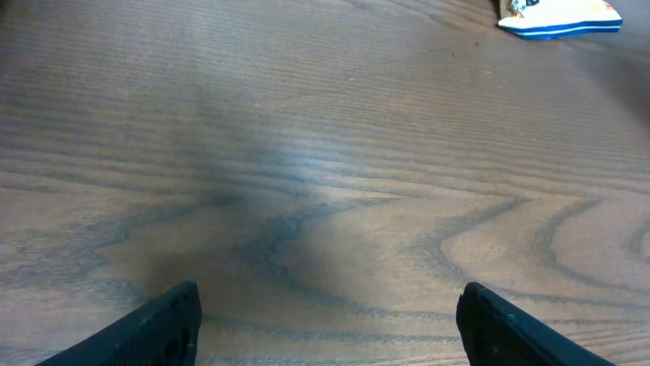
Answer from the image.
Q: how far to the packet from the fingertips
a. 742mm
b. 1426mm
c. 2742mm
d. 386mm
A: d.
